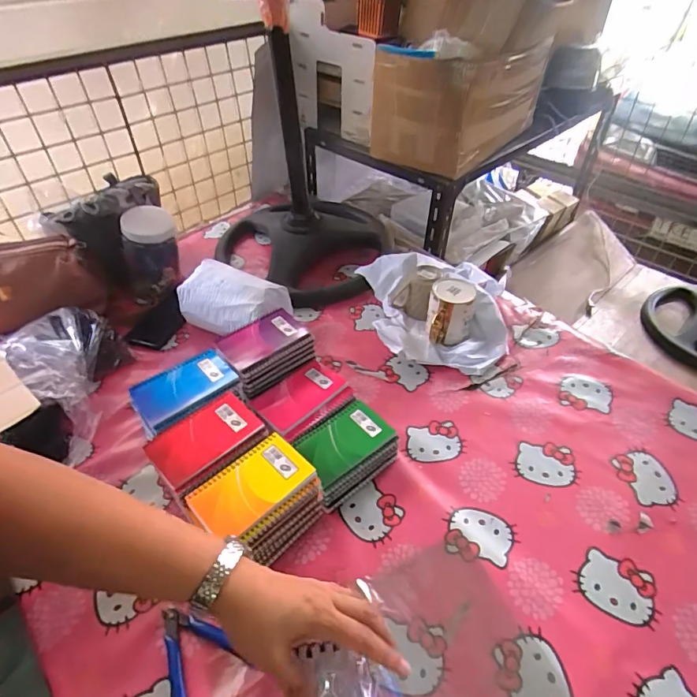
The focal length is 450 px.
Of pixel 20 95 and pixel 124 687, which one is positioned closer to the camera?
pixel 124 687

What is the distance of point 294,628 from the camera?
0.345 meters

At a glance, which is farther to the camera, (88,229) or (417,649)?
(88,229)

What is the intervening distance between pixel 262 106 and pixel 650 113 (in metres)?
1.195

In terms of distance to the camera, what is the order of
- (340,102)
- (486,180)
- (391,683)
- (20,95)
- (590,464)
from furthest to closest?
(486,180) > (340,102) > (20,95) > (590,464) > (391,683)

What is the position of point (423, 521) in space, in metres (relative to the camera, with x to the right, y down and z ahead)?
(0.097, 0.225, 0.588)

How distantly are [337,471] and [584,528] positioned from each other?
322mm

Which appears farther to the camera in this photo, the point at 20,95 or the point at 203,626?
the point at 20,95

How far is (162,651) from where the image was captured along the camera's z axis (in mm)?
491

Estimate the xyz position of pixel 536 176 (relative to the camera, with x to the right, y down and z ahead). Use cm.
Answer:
(68.4, -62.7, 164.7)

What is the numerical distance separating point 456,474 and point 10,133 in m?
0.949

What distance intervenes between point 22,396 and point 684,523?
33.13 inches

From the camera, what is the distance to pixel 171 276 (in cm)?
92.8

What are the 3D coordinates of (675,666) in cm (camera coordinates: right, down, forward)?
(34.0, 33.1, 47.1)

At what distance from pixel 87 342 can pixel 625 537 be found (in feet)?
2.748

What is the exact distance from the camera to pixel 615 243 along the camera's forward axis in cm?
160.4

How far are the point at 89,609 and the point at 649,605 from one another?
637mm

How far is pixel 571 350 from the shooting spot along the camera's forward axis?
80.5 cm

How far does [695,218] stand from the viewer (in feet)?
5.030

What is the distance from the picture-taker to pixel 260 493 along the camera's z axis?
1.720 feet

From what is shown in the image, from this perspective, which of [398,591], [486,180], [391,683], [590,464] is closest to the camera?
[391,683]

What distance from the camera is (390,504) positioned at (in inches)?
23.97

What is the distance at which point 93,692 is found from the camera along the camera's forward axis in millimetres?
465
